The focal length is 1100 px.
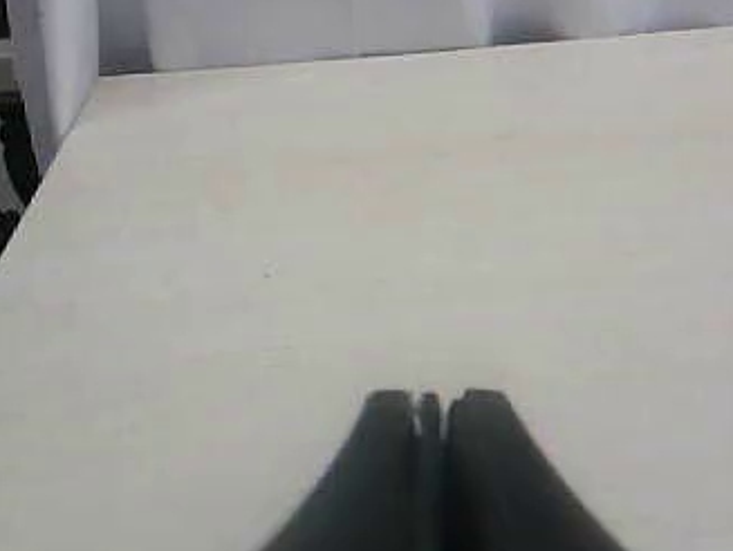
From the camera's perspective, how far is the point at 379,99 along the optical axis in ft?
2.110

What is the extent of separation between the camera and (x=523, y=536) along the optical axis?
0.280ft

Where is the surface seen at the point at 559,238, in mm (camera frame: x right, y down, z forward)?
(89, -17, 502)

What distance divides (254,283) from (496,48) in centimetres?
27.3

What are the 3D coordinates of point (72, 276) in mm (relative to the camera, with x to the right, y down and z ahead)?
(-134, 0, 522)

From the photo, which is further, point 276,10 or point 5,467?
point 276,10

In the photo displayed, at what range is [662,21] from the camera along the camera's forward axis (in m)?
0.697

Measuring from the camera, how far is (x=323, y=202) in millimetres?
552

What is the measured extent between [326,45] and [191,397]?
32.2cm

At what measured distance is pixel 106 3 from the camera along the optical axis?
68.4 centimetres

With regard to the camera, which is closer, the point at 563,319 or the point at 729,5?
the point at 563,319

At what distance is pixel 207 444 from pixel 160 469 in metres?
0.019

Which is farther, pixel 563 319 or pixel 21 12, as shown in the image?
pixel 21 12

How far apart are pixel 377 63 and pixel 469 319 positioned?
0.274 metres

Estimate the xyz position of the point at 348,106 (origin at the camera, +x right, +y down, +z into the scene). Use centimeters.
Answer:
(-1.0, -9.8, 64.0)

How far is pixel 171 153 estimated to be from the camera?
2.021 ft

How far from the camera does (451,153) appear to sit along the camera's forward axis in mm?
581

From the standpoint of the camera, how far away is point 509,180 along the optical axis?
0.551 metres

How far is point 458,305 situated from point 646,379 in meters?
0.090

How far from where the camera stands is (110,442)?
16.72 inches

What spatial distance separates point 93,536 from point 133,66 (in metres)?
0.393

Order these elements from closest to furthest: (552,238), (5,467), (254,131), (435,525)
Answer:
(435,525), (5,467), (552,238), (254,131)

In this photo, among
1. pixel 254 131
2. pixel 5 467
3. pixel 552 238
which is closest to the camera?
pixel 5 467
